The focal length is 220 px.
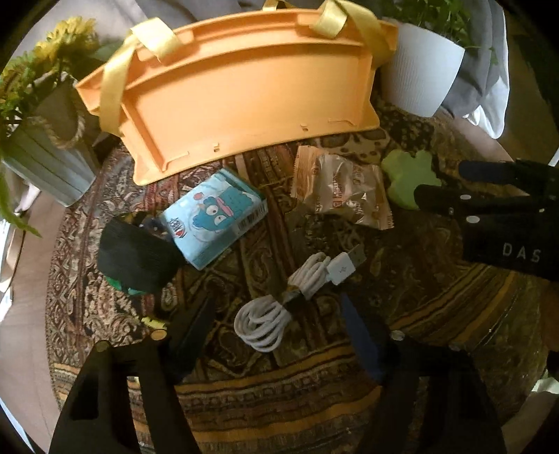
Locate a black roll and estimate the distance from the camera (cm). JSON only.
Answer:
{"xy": [136, 258], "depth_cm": 10.9}

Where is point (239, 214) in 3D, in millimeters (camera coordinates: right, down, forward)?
(-26, -16, 146)

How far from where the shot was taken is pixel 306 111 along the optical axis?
19.2cm

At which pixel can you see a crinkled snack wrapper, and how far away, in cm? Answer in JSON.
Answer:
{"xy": [342, 196], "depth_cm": 15.0}

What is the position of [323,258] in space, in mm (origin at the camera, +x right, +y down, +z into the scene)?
(29, 13, 131)

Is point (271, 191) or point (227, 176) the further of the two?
point (271, 191)

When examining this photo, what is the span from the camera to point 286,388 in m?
0.112

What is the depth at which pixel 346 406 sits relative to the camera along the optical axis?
102mm

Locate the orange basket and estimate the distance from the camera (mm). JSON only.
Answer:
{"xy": [238, 94], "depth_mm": 158}

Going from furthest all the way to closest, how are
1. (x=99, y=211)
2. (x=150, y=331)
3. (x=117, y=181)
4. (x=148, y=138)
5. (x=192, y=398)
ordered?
1. (x=117, y=181)
2. (x=99, y=211)
3. (x=148, y=138)
4. (x=150, y=331)
5. (x=192, y=398)

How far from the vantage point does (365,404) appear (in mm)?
100

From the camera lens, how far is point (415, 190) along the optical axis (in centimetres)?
12.7

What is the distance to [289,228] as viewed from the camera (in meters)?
0.167

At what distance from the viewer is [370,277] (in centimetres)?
14.4

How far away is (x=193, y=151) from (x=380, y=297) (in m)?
0.216

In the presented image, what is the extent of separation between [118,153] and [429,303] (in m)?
0.428

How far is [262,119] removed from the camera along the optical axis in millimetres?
190

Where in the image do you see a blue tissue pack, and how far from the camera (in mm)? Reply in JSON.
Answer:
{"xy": [213, 220], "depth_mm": 144}

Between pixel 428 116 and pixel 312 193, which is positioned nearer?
pixel 312 193

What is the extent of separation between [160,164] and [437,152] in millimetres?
334

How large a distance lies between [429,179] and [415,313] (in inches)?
4.47

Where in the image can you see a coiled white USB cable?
[297,297]
